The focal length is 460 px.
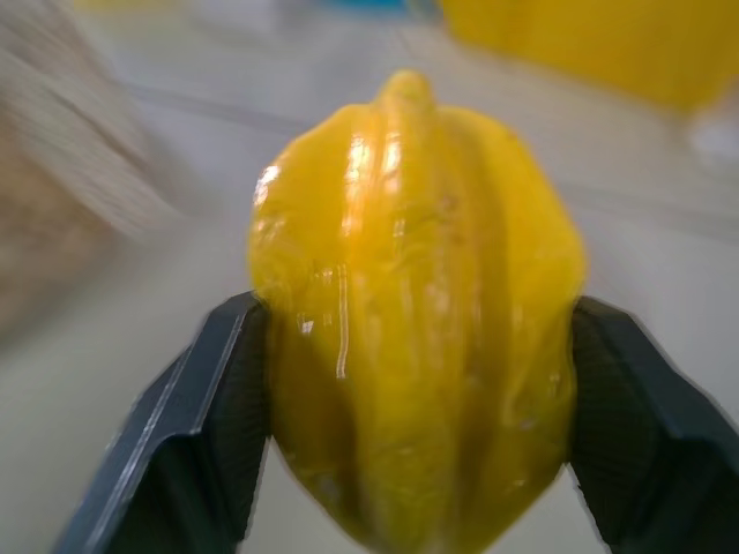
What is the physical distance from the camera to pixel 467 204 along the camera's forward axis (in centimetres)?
7.6

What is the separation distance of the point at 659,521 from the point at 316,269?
62 mm

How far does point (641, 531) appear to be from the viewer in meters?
0.063

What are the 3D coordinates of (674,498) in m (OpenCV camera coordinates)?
(0.042, 0.030, 0.060)

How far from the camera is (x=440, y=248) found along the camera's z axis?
67mm

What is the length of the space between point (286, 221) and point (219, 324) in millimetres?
22

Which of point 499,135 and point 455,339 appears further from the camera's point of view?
point 499,135

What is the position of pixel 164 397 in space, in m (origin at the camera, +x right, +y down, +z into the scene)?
(-0.027, 0.017, 0.061)

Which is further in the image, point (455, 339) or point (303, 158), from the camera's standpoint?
point (303, 158)

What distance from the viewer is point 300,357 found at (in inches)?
2.95

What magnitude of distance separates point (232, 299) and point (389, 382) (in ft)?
0.109

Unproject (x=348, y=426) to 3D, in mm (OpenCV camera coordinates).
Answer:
(-2, 23, 69)

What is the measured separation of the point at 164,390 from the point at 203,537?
21 mm

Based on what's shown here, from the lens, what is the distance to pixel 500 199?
80 millimetres

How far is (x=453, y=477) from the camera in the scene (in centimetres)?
6.5

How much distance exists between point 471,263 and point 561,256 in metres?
0.017

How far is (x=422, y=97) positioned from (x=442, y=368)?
0.052 m

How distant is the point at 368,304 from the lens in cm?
6.7

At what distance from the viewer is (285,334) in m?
0.077

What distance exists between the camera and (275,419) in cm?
7.7
